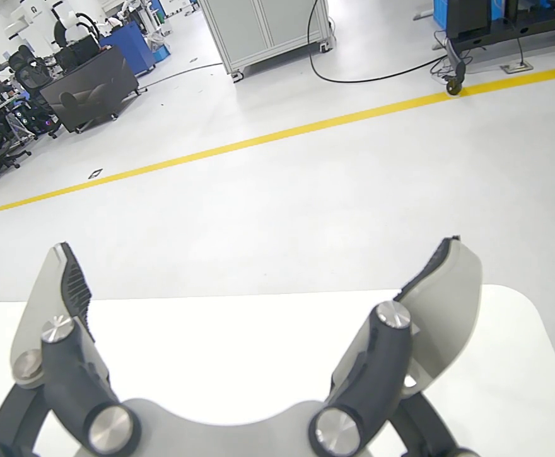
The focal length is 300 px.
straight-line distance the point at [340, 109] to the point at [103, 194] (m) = 1.71
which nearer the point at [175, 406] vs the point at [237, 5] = point at [175, 406]
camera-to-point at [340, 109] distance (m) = 1.83
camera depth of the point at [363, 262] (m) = 1.07
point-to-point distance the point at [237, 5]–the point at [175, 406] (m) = 2.60
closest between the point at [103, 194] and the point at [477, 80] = point at [477, 80]
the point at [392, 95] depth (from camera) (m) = 1.78
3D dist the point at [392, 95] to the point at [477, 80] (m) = 0.42
